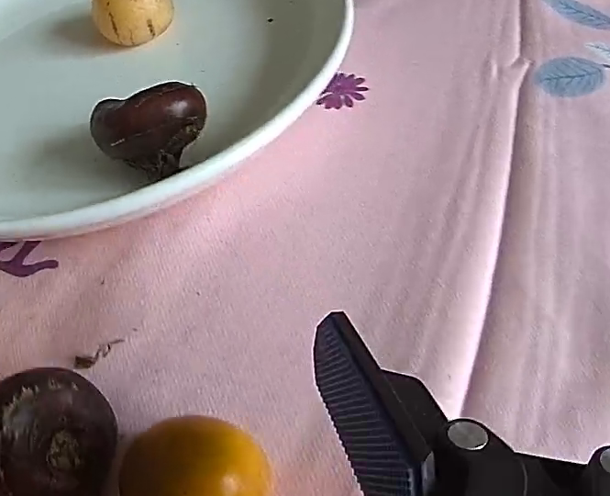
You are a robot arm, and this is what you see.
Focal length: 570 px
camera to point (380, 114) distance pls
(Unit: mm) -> The camera is 234 millimetres from point (380, 114).
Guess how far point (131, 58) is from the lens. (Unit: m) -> 0.255 metres.
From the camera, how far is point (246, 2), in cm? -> 27.8 centimetres, roughly.
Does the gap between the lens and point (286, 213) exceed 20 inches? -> No.
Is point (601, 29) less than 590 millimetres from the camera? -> Yes.
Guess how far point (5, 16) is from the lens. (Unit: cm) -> About 28.3 centimetres.
